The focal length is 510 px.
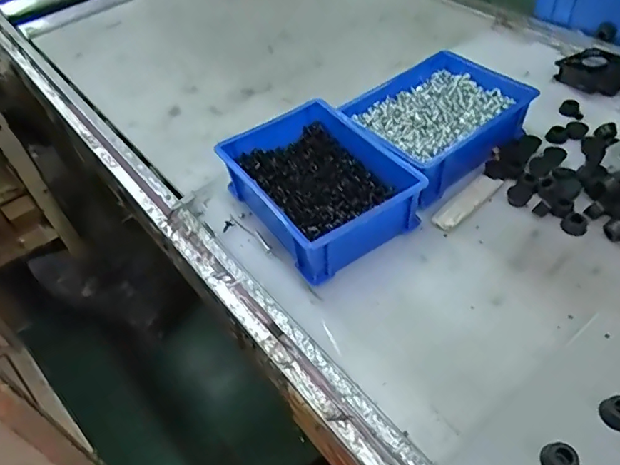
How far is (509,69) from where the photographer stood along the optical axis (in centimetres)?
71.3

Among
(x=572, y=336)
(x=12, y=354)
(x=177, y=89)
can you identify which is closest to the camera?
(x=572, y=336)

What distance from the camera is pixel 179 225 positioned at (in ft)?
1.866

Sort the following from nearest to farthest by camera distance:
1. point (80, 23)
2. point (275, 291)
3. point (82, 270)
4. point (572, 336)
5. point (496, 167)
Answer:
point (572, 336) < point (275, 291) < point (496, 167) < point (80, 23) < point (82, 270)

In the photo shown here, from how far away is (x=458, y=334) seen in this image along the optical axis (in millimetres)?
449

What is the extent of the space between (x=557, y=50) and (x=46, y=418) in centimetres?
92.0

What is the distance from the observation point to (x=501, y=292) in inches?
18.83

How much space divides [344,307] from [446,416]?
0.131 meters

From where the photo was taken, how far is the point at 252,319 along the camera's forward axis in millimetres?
476

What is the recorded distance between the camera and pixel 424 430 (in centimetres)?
39.6

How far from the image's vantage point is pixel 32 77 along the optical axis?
33.81 inches

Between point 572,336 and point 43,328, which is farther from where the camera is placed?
point 43,328

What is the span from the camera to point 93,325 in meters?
1.325

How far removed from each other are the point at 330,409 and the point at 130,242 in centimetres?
103.8

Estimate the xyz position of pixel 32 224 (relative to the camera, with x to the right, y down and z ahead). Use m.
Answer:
(-0.673, -0.020, 1.226)

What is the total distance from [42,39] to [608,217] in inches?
36.49

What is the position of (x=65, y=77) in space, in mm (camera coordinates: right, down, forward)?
(-419, -266, 869)

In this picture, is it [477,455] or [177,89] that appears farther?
[177,89]

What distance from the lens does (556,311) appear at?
45.7cm

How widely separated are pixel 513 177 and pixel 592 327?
20.3 centimetres

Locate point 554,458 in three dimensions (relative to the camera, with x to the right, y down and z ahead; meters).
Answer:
(0.169, 0.156, 0.350)

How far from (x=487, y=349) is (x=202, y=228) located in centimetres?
32.0

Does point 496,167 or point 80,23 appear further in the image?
point 80,23
